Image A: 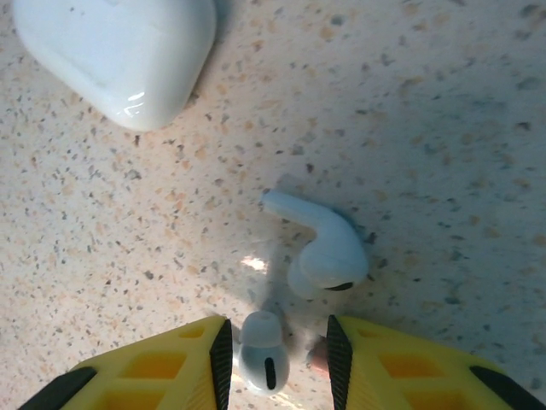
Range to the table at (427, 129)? 7.5 cm
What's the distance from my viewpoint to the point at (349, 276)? 7.6 cm
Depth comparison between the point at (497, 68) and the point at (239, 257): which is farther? the point at (239, 257)
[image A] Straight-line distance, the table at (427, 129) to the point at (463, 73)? 1.3 cm
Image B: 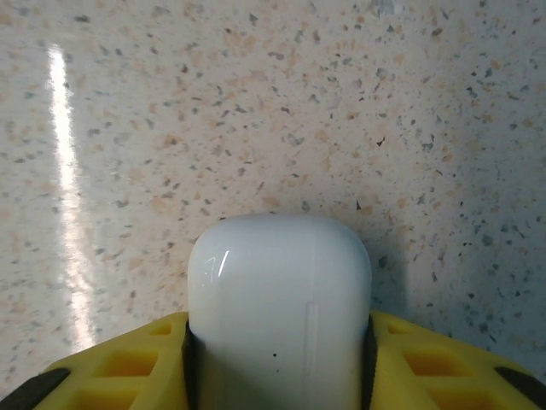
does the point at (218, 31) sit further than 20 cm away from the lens no
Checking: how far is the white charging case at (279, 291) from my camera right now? 7.4 cm
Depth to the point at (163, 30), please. 10.4 cm
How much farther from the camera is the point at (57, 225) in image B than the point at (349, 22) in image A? 3.0 cm
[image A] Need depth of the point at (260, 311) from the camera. 10.4 cm
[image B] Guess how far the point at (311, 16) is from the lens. 10.5 cm
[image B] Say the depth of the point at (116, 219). 10.6 cm
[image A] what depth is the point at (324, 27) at 7.9 cm
